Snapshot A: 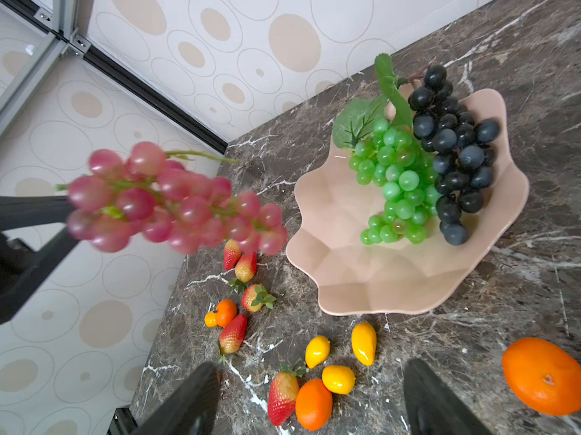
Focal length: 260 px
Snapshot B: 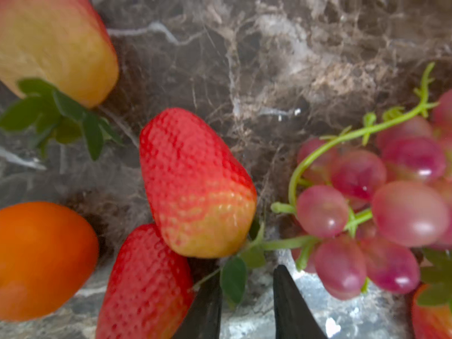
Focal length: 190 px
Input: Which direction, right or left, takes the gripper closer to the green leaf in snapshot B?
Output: left
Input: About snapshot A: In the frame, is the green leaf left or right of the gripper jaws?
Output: right
